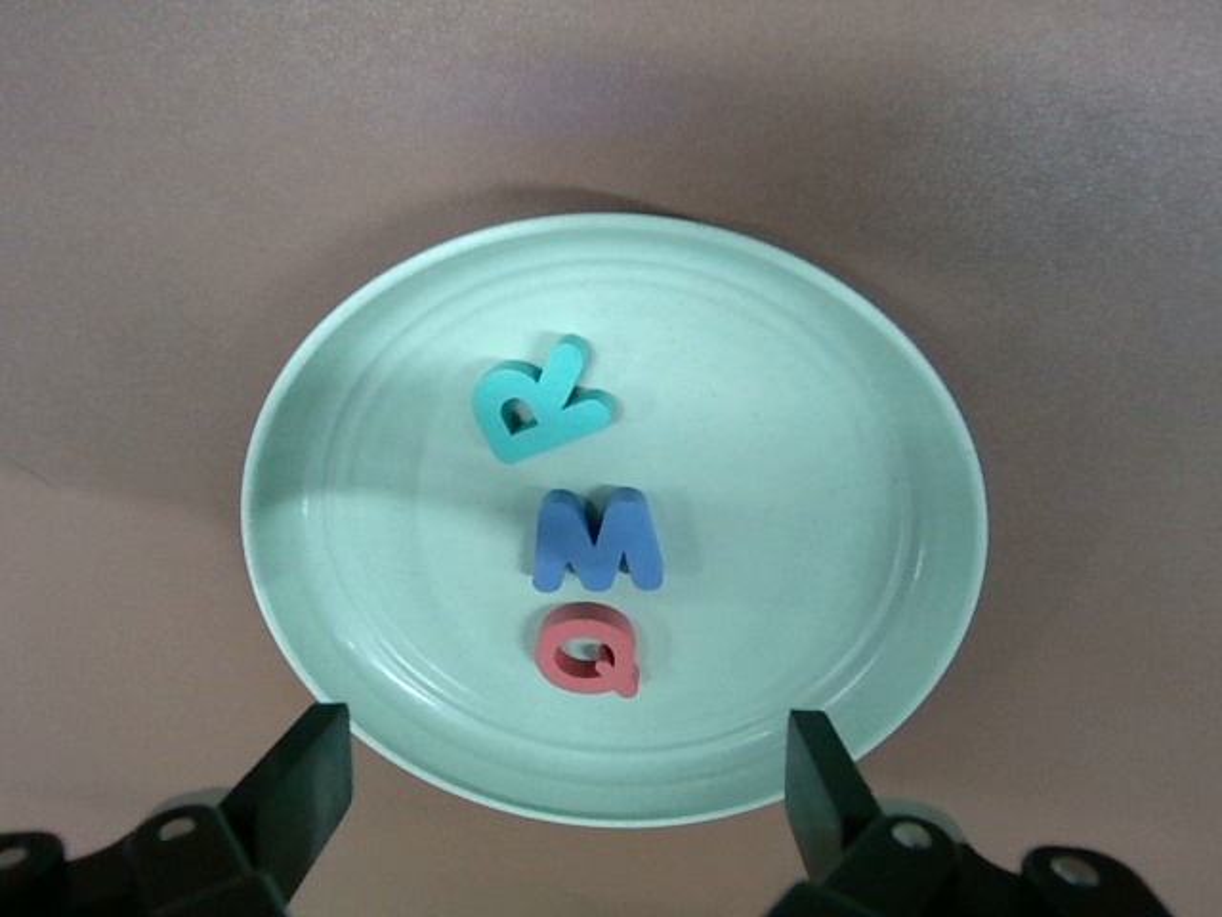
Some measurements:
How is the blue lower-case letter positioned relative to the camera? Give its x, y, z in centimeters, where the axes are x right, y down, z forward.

0.2, 2.2, 21.3

